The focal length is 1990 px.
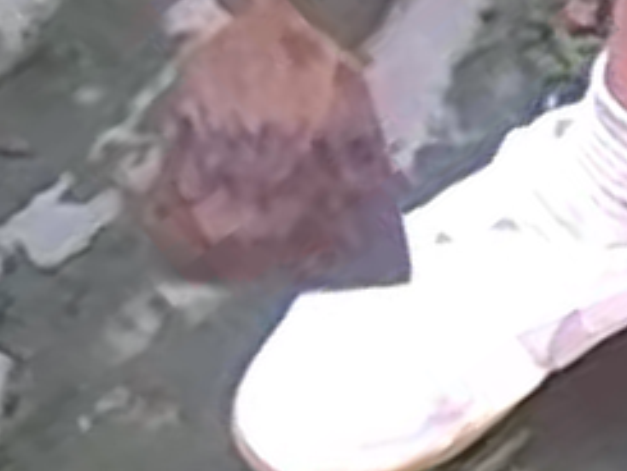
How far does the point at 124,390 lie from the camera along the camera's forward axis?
0.893 metres

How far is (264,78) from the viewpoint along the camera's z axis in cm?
54.9

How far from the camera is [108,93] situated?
0.966m

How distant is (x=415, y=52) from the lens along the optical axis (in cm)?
96.3

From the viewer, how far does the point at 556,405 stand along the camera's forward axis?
85.6 centimetres

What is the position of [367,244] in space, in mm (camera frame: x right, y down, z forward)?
(16, 3, 577)

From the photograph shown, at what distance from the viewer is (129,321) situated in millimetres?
909

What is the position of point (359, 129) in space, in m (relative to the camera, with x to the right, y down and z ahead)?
(0.013, -0.029, 0.554)

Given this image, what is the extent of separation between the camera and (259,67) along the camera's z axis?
0.548 meters

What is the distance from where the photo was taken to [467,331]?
0.830m

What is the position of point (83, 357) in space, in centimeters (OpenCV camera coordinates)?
(-10.2, 5.4, 89.8)

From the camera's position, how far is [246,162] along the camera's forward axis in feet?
1.846
